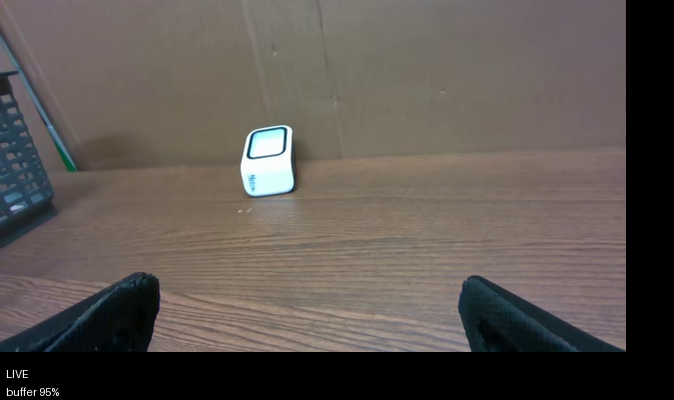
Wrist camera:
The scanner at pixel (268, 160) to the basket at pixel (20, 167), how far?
18.3 inches
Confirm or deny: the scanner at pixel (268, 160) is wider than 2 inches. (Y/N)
Y
